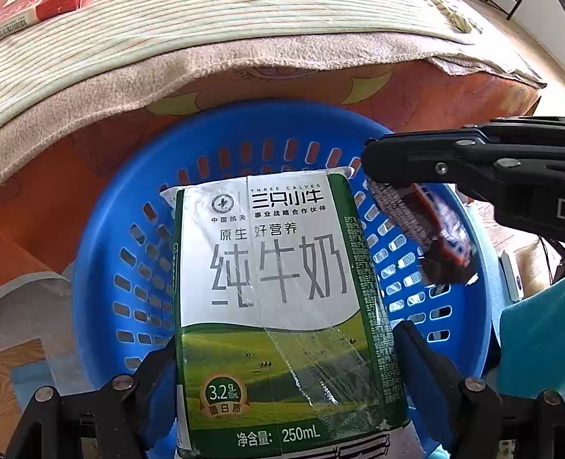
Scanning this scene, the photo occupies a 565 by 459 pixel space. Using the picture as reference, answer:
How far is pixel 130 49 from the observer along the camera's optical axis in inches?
4.68

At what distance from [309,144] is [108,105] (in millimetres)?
149

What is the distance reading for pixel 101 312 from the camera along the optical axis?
138 mm

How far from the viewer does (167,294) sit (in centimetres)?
25.8

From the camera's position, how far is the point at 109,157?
16.1 centimetres

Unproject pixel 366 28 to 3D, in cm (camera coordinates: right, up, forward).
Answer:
(5.3, 13.4, 15.9)

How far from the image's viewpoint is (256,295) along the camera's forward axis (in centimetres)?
9.8

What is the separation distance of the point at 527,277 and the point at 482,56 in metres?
0.509

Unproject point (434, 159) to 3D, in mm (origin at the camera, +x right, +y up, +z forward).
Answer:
(55, 27, 97)

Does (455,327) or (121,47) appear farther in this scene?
(455,327)

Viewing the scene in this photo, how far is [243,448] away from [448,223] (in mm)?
117

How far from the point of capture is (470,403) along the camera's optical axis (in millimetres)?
56

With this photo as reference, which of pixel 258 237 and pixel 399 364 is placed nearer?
pixel 399 364

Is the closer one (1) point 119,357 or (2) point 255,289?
(2) point 255,289

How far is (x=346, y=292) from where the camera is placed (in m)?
0.100

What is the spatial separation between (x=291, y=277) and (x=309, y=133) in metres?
0.142

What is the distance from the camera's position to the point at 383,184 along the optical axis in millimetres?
122
